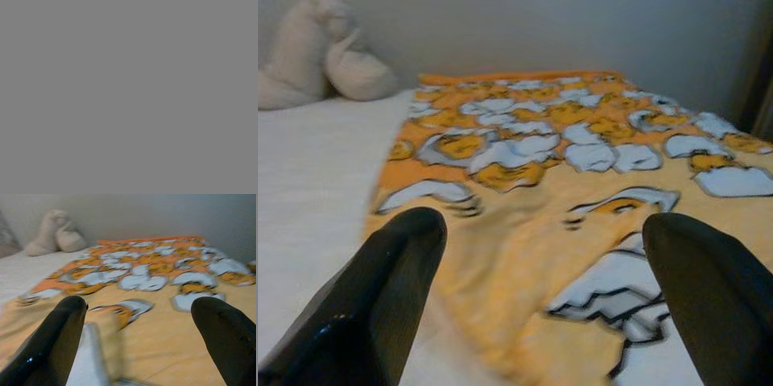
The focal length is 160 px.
Identify whichever of the surface at (195, 286) and the blanket at (159, 269) lies farther from the camera.

The blanket at (159, 269) is the more distant one.

Figure out whether the surface at (205, 287) or the surface at (119, 252) is nearer the camera.

I'd say the surface at (205, 287).

Determine whether the surface at (80, 360) or the surface at (219, 319) is closer to the camera.

Looks like the surface at (219, 319).

